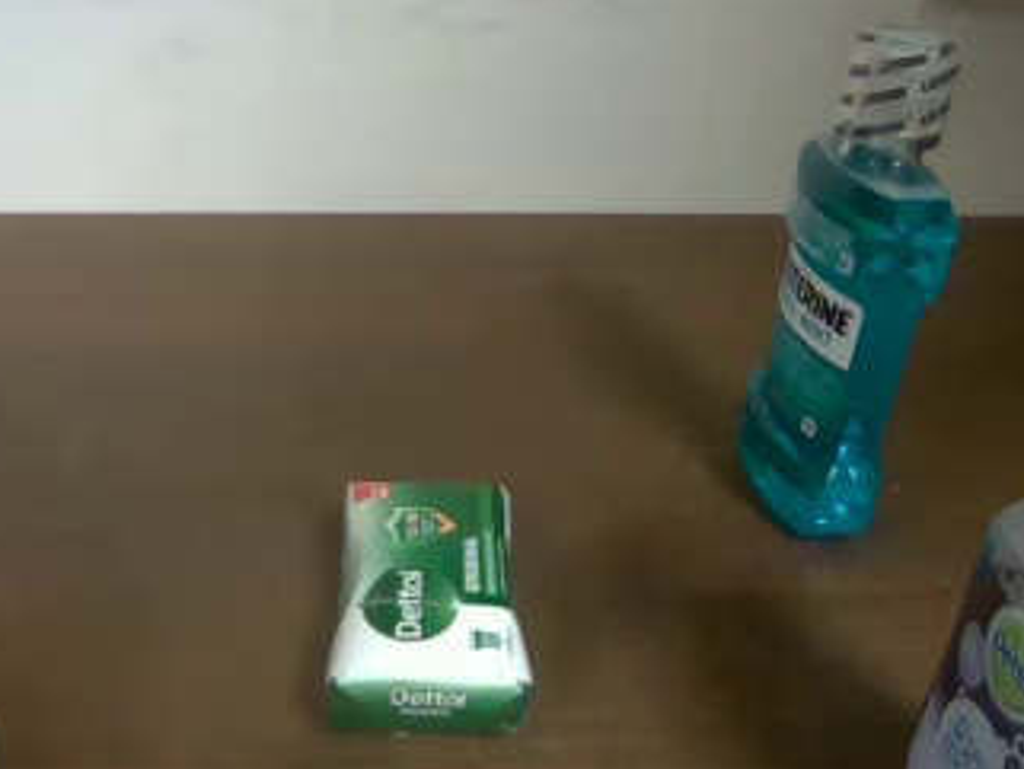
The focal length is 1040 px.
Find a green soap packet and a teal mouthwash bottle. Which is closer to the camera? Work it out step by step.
Green soap packet: pixel (425, 678), depth ≈ 28.4 cm
Teal mouthwash bottle: pixel (872, 215), depth ≈ 32.8 cm
Depths: 28.4 < 32.8
Closer to the camera: green soap packet
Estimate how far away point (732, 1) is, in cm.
58.7
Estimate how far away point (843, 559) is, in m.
0.372
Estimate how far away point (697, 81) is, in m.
0.608
